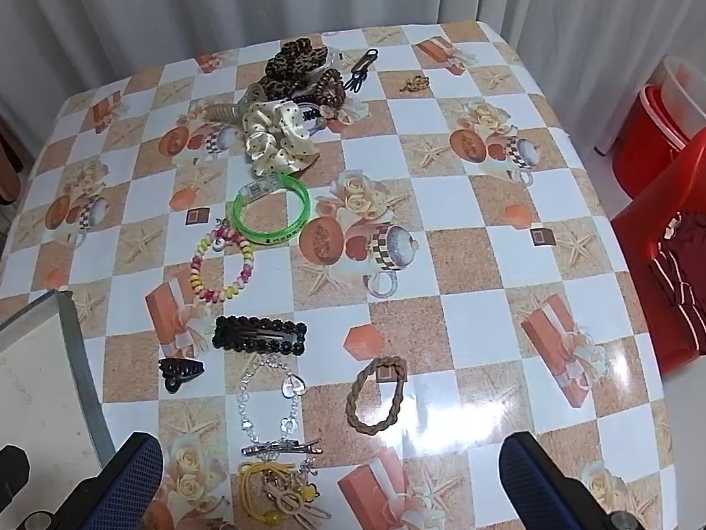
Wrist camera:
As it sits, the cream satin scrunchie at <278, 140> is 6.2cm tall.
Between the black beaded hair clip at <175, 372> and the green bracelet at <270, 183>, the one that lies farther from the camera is the green bracelet.
